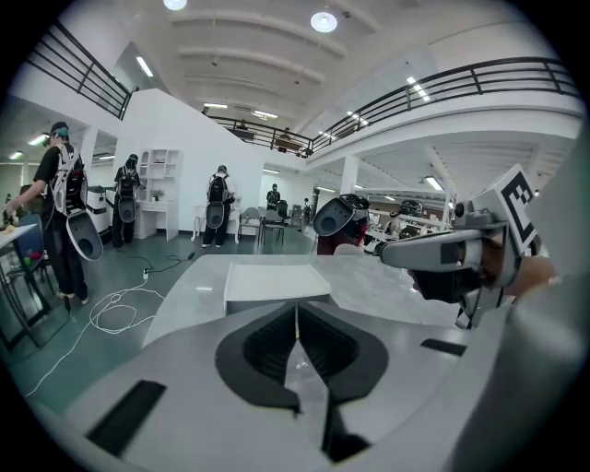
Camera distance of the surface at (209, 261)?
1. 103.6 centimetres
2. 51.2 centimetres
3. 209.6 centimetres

2

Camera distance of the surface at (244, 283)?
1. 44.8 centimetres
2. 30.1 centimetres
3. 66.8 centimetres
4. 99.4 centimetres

2

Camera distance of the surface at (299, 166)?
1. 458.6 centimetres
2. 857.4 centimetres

1

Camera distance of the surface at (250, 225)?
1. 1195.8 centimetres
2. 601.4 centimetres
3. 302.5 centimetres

3

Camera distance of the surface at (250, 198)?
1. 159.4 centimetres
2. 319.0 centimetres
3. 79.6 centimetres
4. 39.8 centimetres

2

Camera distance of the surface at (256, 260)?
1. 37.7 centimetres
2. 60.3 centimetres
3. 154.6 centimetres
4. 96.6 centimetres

2

